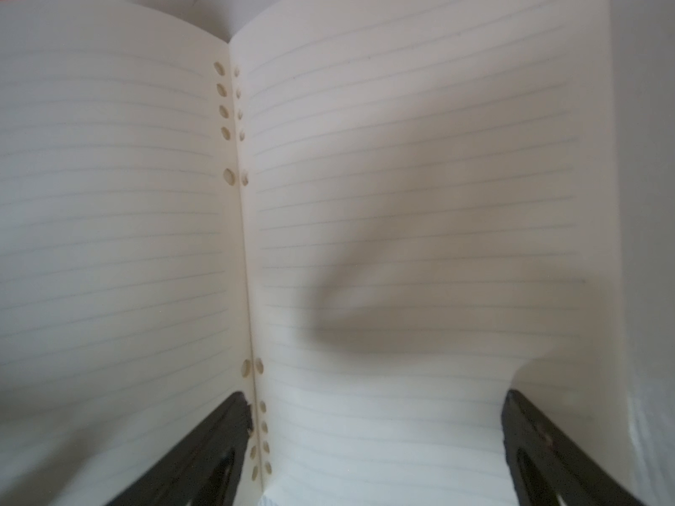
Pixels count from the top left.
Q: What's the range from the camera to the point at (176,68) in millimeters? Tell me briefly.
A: Close to 126 millimetres.
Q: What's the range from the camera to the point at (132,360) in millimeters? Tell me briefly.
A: Close to 116 millimetres.
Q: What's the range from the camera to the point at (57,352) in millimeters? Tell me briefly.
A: Close to 104 millimetres.
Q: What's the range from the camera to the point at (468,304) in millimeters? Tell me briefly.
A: Close to 101 millimetres.
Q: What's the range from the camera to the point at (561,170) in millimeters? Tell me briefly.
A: Close to 85 millimetres.
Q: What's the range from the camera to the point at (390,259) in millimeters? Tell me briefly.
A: Close to 112 millimetres.
